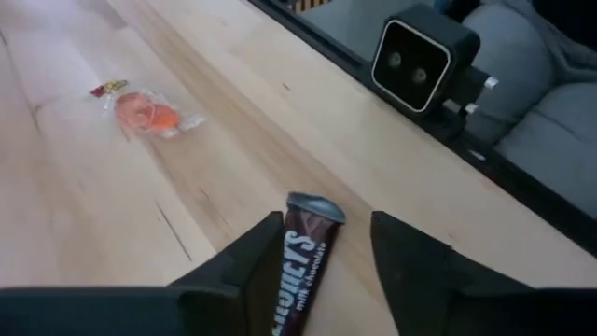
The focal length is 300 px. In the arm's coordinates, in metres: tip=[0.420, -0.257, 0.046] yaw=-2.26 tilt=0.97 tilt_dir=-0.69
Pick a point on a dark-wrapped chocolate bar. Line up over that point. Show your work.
Dark-wrapped chocolate bar: at (313, 219)
Spot straight below the gripper: (323, 258)
Offset right in the picture ~ -0.005 m
Offset up in the picture ~ 0.018 m
Picture right, in the arm's axes = (cos(yaw), sin(yaw)) = (cos(-2.26), sin(-2.26)) = (-0.636, -0.772)
Picture up, in the arm's axes = (-sin(yaw), cos(yaw)) = (0.772, -0.636)
Move = offset right * picture right + offset up * picture up = -0.005 * (-0.636, -0.772) + 0.018 * (0.772, -0.636) = (0.017, -0.008) m
New position = tip + move = (0.420, -0.257) + (0.017, -0.008) = (0.437, -0.265) m
Length of the move = sqrt(0.017**2 + (-0.008)**2) = 0.019 m
Lined up before the move (within 0.02 m)? 0.019 < 0.02, so yes
